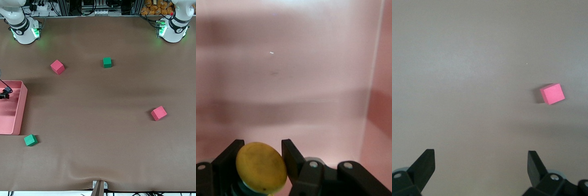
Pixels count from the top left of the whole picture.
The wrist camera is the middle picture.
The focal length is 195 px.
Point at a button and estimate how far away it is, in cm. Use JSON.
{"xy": [260, 166], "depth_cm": 12.5}
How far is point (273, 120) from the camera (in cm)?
23.1
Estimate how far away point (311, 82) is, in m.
0.213
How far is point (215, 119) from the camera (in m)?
0.232
